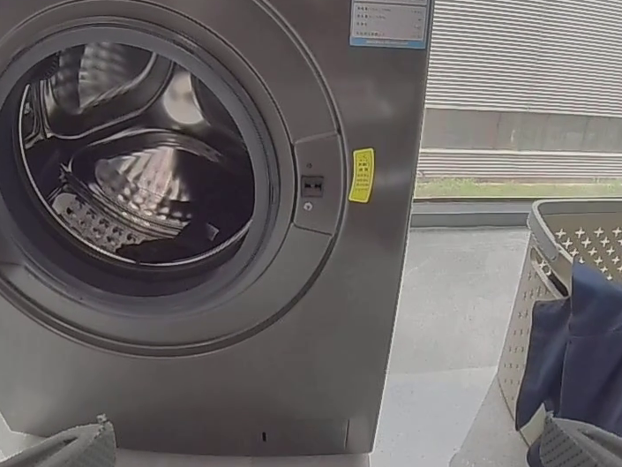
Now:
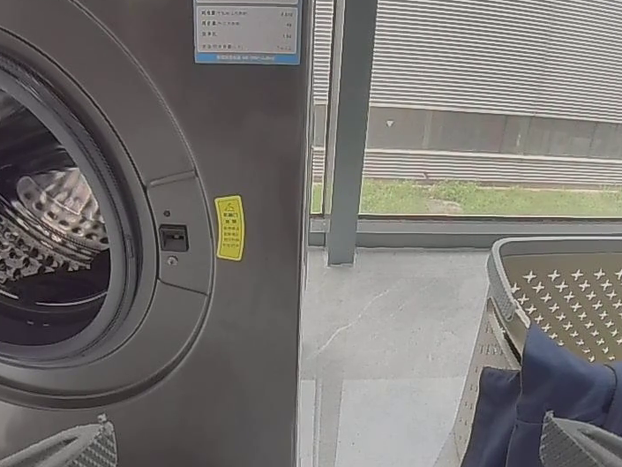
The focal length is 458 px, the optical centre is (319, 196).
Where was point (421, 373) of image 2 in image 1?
[461, 333]
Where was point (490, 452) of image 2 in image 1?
[545, 371]
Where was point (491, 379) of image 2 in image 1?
[543, 309]
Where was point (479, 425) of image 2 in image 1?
[534, 350]
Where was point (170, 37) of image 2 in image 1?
[330, 24]
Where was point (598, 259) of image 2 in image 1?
[616, 219]
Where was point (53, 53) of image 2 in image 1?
[226, 34]
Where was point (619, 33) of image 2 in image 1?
[618, 28]
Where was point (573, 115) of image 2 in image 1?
[579, 103]
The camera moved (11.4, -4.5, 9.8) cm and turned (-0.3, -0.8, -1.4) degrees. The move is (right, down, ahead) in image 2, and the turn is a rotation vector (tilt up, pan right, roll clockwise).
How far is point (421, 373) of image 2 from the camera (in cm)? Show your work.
Match in image 1: (461, 333)
Lens distortion: too large to triangulate
Depth ≈ 82.9 cm
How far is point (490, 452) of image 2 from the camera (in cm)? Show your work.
Match in image 1: (545, 371)
Lens distortion: too large to triangulate
Depth ≈ 44.6 cm
